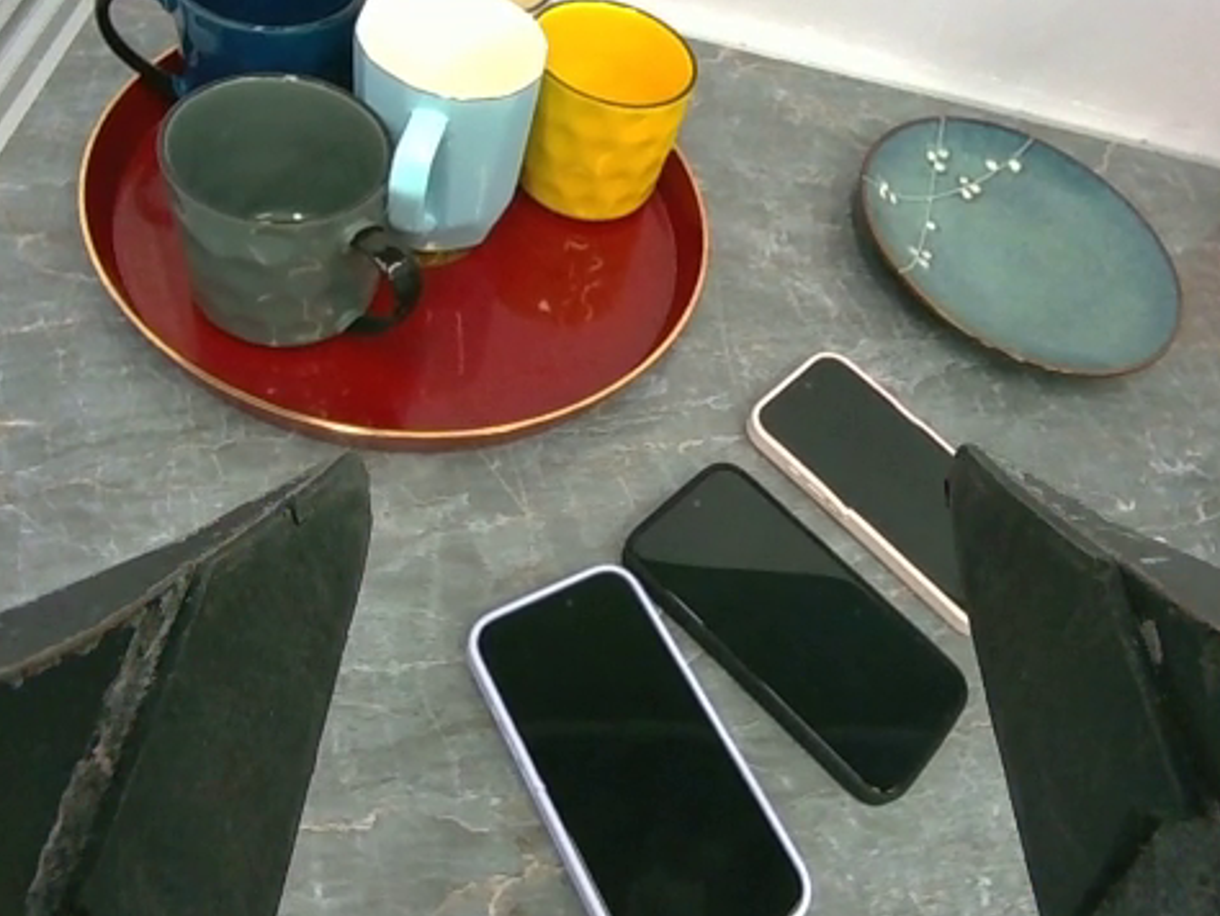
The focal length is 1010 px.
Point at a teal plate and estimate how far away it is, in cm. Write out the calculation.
Pixel: (1020, 245)
Endpoints: (868, 155), (1173, 338)
Apparent span = √((1173 - 868)² + (338 - 155)²) = 356 px
Actual span ≈ 20.9 cm
Depth = focal length × actual span / apparent span = 1010 × 20.9 / 356 = 59.3 cm
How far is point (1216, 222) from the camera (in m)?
0.727
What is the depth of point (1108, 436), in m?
0.560
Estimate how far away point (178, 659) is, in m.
0.092
